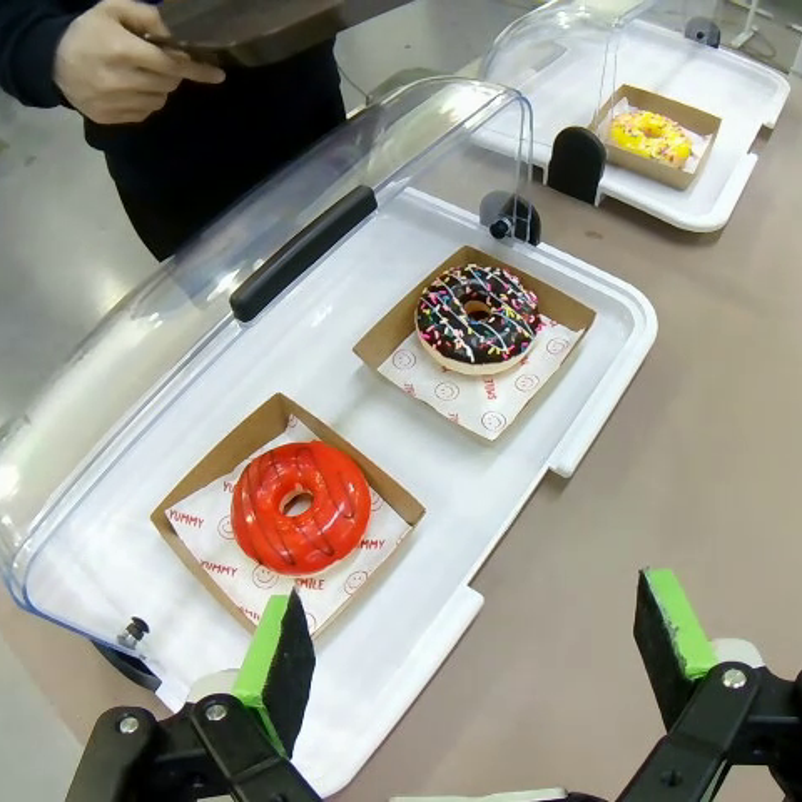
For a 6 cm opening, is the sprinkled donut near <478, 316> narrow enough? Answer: no
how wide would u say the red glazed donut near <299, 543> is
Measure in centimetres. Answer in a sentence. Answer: The red glazed donut near <299, 543> is approximately 9.3 cm in width.
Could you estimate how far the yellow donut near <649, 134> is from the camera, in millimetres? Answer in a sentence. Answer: Relative to the camera, the yellow donut near <649, 134> sits at a depth of 593 mm.
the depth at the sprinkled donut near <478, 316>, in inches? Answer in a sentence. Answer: The distance between the lens and the sprinkled donut near <478, 316> is 18.2 in.
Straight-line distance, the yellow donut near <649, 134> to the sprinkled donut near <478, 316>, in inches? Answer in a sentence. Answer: The distance from the yellow donut near <649, 134> to the sprinkled donut near <478, 316> is 12.9 in.
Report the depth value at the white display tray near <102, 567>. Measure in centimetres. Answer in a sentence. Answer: The estimated depth of the white display tray near <102, 567> from the camera is 37.5 cm.
